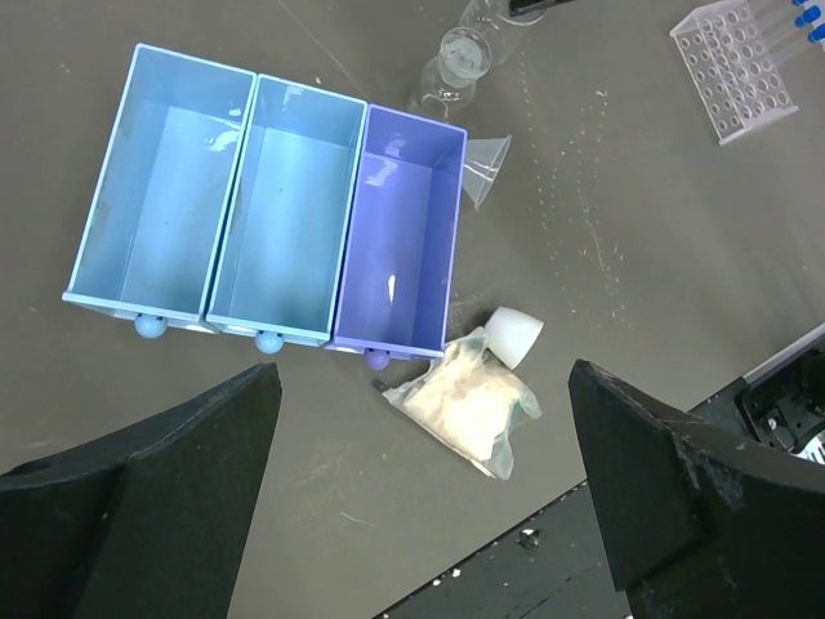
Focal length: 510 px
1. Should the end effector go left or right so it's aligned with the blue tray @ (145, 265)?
Left
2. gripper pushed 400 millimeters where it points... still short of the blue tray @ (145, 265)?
No
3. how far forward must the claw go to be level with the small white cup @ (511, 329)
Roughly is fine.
About 16 centimeters
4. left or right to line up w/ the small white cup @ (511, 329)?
Right
